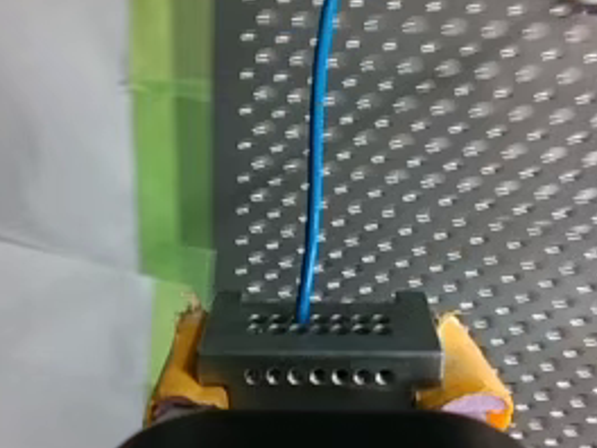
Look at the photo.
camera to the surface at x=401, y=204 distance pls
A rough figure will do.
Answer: 39 cm
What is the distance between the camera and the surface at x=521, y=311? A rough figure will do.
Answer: 38 cm
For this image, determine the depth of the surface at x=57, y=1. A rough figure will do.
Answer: 41 cm
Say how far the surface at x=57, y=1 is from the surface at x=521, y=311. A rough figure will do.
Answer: 32 cm
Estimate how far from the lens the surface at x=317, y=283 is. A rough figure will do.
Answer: 42 cm
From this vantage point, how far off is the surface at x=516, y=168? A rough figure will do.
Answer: 36 cm
